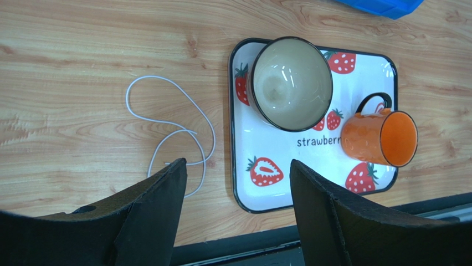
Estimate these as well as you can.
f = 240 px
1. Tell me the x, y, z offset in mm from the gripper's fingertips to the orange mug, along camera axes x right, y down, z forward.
(212, -18, 210)
